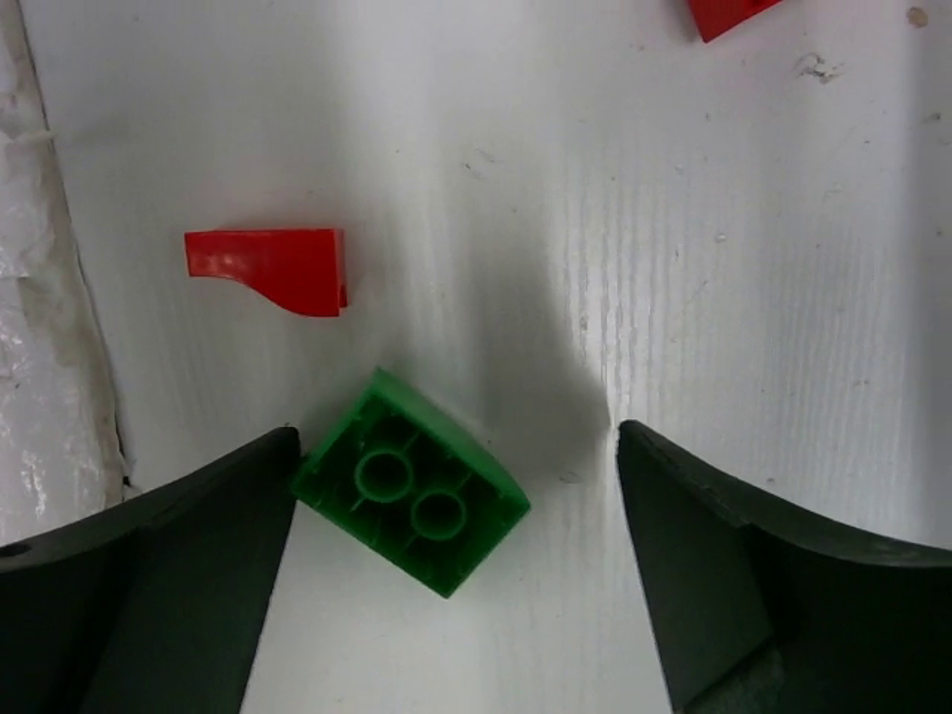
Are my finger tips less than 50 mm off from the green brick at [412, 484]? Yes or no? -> Yes
